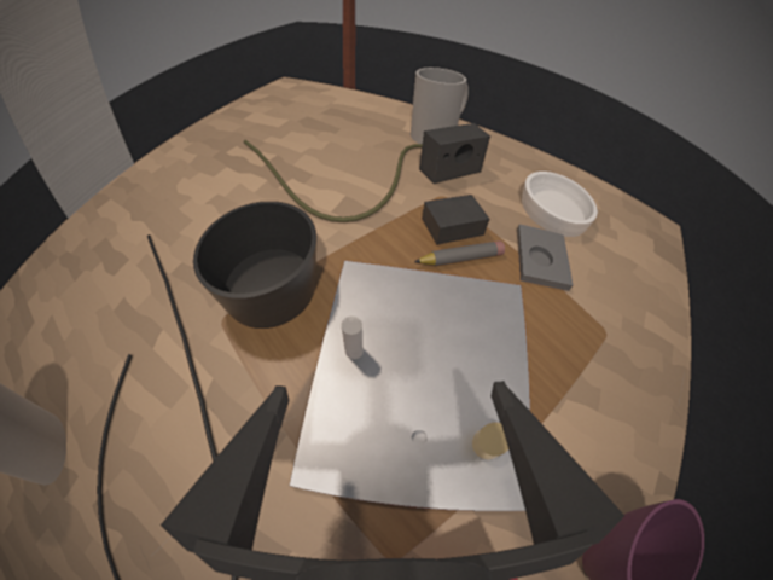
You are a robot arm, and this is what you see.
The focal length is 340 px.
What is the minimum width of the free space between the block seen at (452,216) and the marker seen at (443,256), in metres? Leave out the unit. 0.015
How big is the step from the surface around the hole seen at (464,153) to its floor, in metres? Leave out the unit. 0.019
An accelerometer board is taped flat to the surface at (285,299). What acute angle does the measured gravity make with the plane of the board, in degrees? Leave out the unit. 8
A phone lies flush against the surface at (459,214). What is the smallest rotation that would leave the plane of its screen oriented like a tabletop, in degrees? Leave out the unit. 0
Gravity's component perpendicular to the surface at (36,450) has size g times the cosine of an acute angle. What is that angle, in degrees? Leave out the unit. 89
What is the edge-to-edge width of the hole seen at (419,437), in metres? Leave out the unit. 0.012
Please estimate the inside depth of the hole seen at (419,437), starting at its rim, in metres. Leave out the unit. 0.005
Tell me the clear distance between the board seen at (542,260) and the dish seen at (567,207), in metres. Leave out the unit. 0.008
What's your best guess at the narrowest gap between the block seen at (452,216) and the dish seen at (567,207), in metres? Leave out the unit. 0.075
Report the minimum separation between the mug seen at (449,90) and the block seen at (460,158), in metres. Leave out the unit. 0.038
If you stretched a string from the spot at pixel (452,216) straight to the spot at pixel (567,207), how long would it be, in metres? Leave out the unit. 0.190
